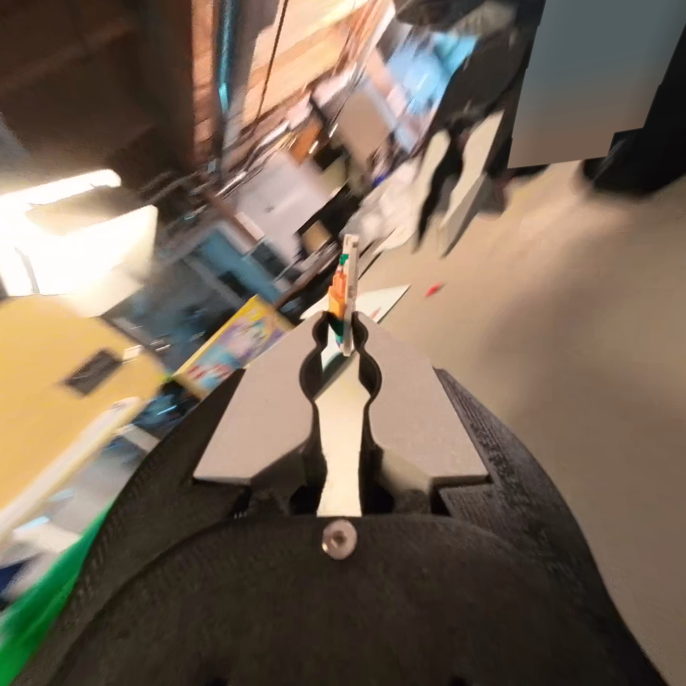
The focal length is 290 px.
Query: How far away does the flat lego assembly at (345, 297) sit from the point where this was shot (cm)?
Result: Estimated at 12.6 cm.
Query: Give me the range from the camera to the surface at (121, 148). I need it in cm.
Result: Approximately 343.8 cm.
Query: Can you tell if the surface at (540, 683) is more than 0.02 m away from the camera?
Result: Yes.
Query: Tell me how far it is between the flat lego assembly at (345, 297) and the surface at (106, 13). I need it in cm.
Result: Roughly 397.3 cm in a straight line.
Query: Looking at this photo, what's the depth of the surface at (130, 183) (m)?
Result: About 4.148 m from the camera.
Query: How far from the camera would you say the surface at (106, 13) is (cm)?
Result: I'd estimate 234.6 cm.
